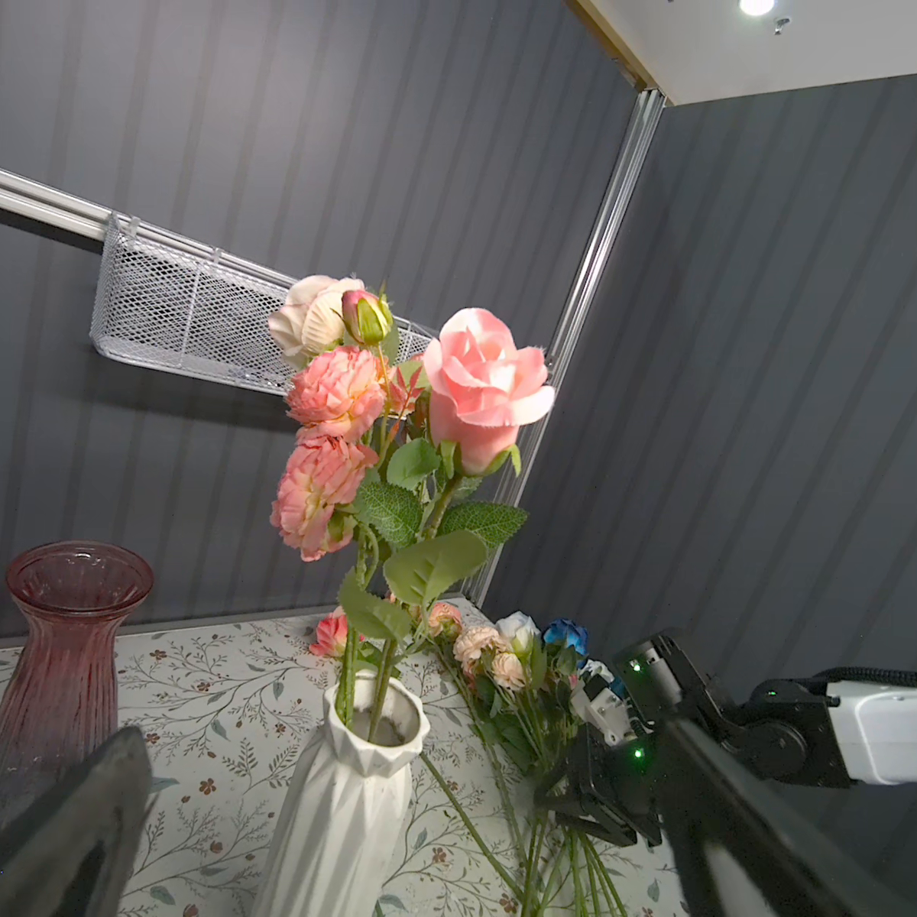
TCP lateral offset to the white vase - 0.034 metres left.
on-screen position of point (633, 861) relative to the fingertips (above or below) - Below.
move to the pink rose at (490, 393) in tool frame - 0.036 metres right, 0.020 metres up, 0.126 metres forward.
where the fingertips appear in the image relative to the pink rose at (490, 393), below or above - Below.
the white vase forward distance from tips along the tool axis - 0.126 metres.
